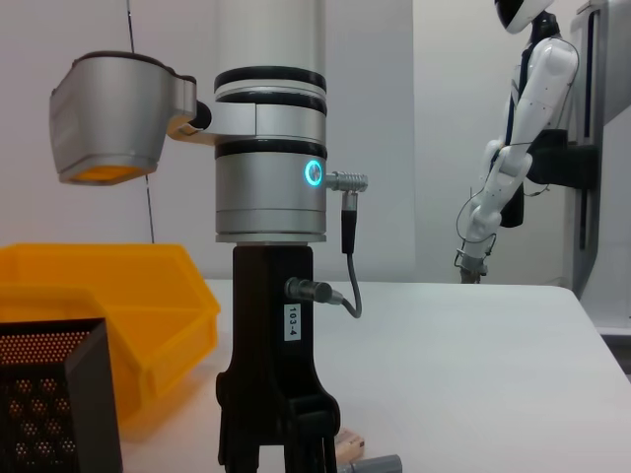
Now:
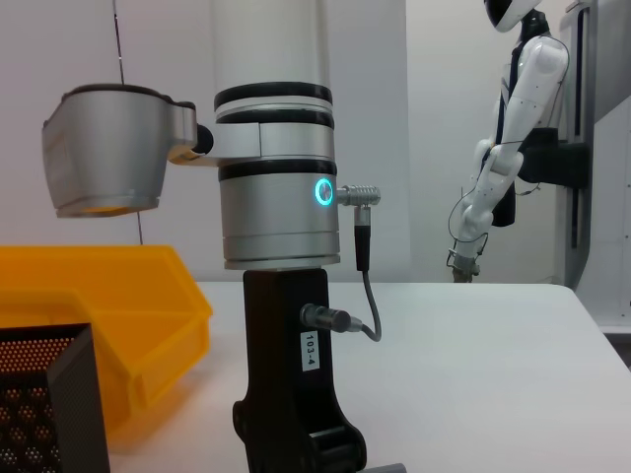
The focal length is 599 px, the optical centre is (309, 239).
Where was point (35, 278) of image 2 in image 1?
[51, 274]
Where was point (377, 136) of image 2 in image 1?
[383, 139]
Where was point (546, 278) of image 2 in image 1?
[554, 279]
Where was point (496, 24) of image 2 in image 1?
[506, 25]
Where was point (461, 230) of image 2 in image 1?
[470, 230]
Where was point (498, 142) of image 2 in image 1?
[507, 143]
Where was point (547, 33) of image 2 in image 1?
[557, 35]
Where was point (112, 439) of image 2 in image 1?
[124, 429]
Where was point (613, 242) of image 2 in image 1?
[621, 244]
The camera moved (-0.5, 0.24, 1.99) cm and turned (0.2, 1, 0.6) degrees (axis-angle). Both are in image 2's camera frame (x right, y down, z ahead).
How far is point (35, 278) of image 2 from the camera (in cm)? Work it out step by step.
Match in image 1: (51, 274)
Lens distortion: small
Without the rotation = (51, 274) rotated by (-0.2, -1, -0.6) degrees = (39, 279)
Parallax in x = 39 - 35 = 4 px, too small to triangulate
Depth by eye: about 56.2 cm
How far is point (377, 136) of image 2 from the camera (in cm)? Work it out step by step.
Match in image 1: (383, 139)
Lens distortion: small
Without the rotation = (383, 139) rotated by (-0.2, -1, -0.6) degrees = (371, 141)
Parallax in x = 371 - 377 = -6 px, too small to triangulate
Depth by eye: about 81.1 cm
